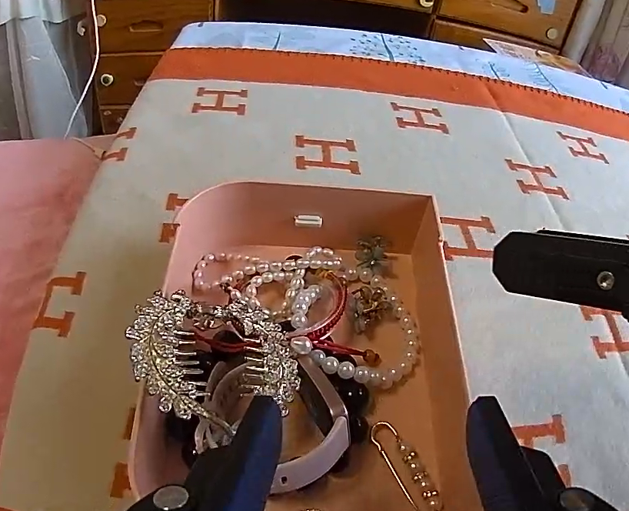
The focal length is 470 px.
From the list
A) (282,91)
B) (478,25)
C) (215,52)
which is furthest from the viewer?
(478,25)

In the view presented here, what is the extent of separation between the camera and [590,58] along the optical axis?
962mm

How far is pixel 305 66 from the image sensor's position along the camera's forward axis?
44.8cm

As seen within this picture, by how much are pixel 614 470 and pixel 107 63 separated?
1270 millimetres

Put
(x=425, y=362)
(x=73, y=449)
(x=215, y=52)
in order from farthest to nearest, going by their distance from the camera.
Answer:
(x=215, y=52) > (x=425, y=362) > (x=73, y=449)

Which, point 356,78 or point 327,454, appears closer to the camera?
point 327,454

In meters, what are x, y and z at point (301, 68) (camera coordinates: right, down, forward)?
(-0.017, -0.185, 0.444)

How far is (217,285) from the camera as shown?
247 millimetres

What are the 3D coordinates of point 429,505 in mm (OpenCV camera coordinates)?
(48, 108, 180)

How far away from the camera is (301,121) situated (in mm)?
377

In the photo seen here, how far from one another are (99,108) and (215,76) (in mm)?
942

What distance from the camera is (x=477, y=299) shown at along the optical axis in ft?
0.869

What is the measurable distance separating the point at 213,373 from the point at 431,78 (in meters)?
0.386

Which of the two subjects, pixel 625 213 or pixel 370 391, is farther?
pixel 625 213

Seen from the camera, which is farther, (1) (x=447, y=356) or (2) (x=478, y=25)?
(2) (x=478, y=25)

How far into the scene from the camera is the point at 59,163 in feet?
1.724

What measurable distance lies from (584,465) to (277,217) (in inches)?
8.32

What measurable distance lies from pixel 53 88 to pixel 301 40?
0.877m

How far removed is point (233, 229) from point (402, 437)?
0.141 meters

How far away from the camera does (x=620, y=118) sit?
480 mm

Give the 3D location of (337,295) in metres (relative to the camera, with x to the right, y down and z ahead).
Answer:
(0.011, 0.020, 0.235)

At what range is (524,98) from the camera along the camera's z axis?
46.1 centimetres

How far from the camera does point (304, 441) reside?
196mm
